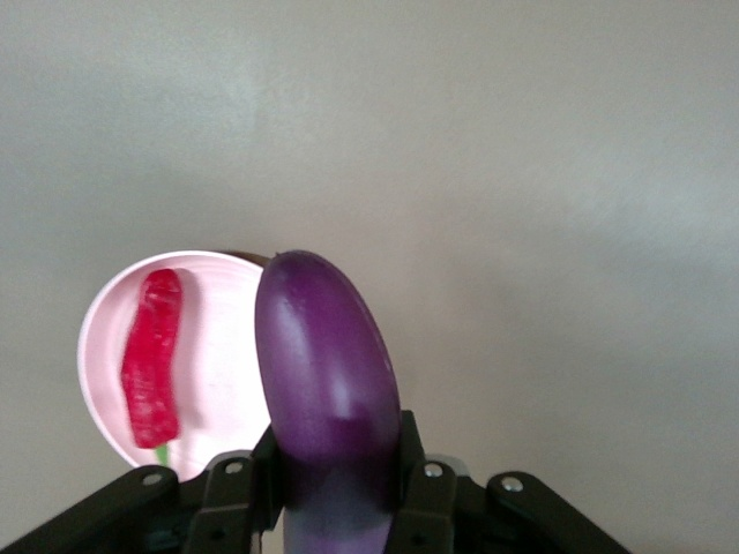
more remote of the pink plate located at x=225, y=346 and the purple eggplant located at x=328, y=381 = the pink plate
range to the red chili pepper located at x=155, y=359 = 31.4 cm
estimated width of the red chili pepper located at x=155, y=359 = 3.4 cm
